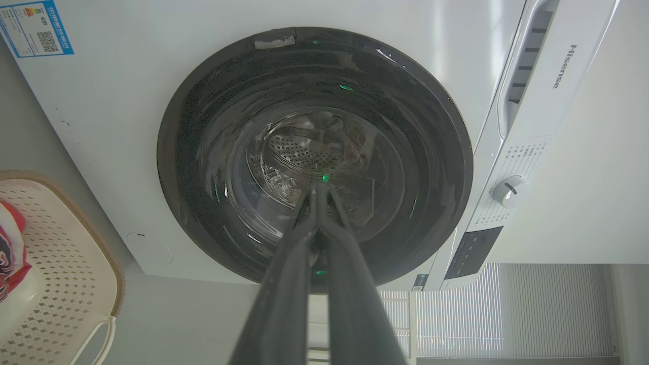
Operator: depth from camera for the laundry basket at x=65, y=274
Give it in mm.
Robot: About 418 millimetres from the camera.
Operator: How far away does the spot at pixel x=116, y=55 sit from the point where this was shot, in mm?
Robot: 349 millimetres.
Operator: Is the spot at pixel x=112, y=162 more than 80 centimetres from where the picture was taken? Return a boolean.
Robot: false
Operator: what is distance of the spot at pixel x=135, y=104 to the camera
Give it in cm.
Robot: 38.8 centimetres from the camera.
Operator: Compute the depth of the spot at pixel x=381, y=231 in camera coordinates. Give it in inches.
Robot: Looks like 18.9 inches.
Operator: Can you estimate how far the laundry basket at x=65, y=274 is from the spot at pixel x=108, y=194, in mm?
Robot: The distance is about 163 millimetres.
